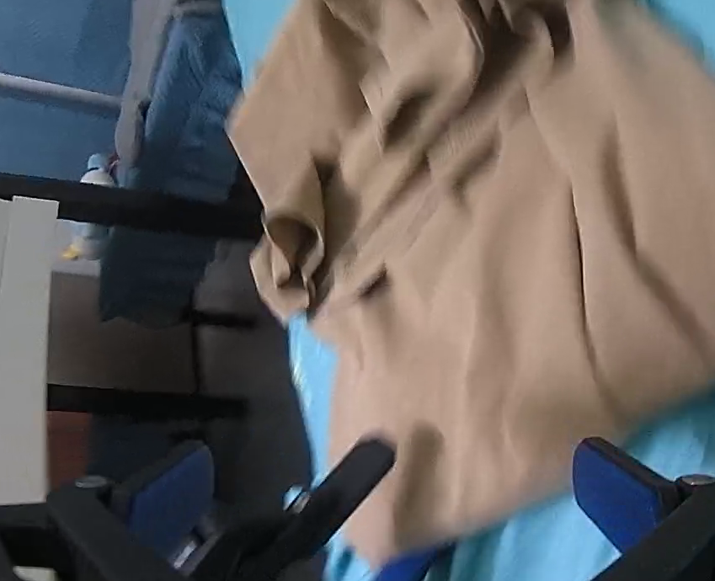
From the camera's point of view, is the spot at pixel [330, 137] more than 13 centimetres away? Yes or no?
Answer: yes
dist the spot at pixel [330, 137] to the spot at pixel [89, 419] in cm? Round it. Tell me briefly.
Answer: About 145 centimetres.
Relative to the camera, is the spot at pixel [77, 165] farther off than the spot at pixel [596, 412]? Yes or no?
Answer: yes
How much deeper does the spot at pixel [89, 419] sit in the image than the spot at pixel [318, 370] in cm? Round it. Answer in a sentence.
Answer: The spot at pixel [89, 419] is farther by 111 centimetres.
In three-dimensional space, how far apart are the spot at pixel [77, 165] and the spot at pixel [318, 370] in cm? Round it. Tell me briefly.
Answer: Estimated: 139 centimetres.
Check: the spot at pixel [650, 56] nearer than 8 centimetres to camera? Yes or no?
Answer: no
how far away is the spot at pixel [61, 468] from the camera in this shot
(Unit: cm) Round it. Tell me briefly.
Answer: Estimated at 143 centimetres.
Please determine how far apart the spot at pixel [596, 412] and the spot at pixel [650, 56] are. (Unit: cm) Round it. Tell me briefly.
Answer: Best guess: 12 centimetres.
